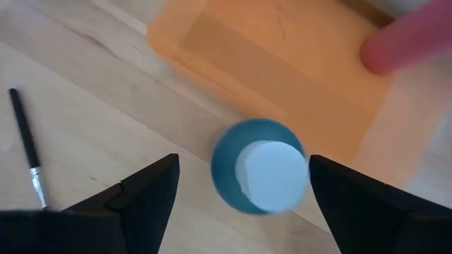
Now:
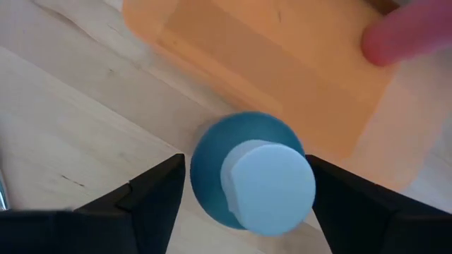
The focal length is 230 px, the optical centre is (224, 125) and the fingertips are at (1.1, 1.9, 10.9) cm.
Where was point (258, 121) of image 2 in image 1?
[264, 125]
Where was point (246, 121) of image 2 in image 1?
[254, 126]
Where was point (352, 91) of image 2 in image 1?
[354, 99]
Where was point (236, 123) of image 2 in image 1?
[245, 128]
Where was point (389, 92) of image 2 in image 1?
[389, 100]
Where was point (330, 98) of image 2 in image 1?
[333, 105]
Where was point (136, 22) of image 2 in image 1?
[156, 43]
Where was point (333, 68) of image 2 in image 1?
[335, 78]
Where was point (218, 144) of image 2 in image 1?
[230, 147]
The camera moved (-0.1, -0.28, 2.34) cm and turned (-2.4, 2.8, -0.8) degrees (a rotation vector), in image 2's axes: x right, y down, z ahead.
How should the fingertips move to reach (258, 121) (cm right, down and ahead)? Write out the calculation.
Same point in image 1: (264, 125)
Lens distortion: small
Without the rotation = (264, 125) rotated by (2.4, -2.8, 0.8) degrees = (253, 116)
Shift in x = 253 - 258 = -5 px, too small to triangulate
Depth by eye ≈ 10.7 cm
Right of the camera = (x - centre x) * depth / focal length = (258 - 224) * 10.7 / 230 = 1.6 cm
Down from the camera = (y - centre y) * depth / focal length = (121 - 125) * 10.7 / 230 = -0.2 cm
From the fingertips = (right, down, depth) - fingertips = (1.6, -0.2, 10.7) - (1.1, 1.9, 10.9) = (0.5, -2.1, -0.2) cm
Between the fingers? no
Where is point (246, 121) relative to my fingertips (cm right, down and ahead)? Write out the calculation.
Same point in image 1: (254, 126)
Lens distortion: small
Without the rotation = (254, 126) rotated by (2.4, -2.8, 0.8) degrees = (243, 117)
Shift in y = 117 - 121 = -4 px, too small to triangulate
Depth by eye ≈ 10.9 cm
Right of the camera = (x - centre x) * depth / focal length = (246 - 224) * 10.9 / 230 = 1.0 cm
Down from the camera = (y - centre y) * depth / focal length = (121 - 125) * 10.9 / 230 = -0.2 cm
From the fingertips = (right, down, depth) - fingertips = (1.0, -0.2, 10.9) - (1.1, 1.9, 10.9) = (-0.1, -2.1, 0.0) cm
Between the fingers? no
